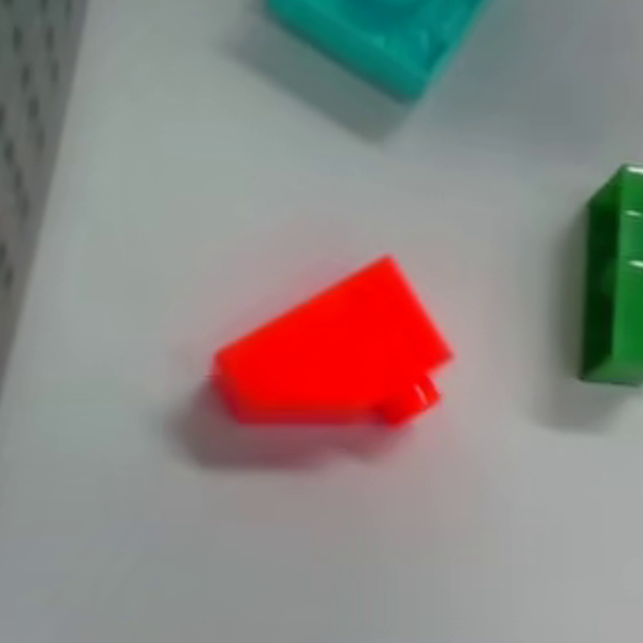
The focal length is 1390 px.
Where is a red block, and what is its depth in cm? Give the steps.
Location: (358, 351)
Endpoints: (250, 422), (429, 319)
Size in the image = √((429 − 250)² + (422 − 319)²) = 207 px
True size ≈ 3.2 cm
Distance from the camera = focal length × true size ÷ size in the image = 1390 × 3.2 ÷ 207 = 21.5 cm
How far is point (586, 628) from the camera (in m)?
0.216
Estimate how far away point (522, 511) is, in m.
0.220
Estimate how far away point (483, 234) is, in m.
0.230
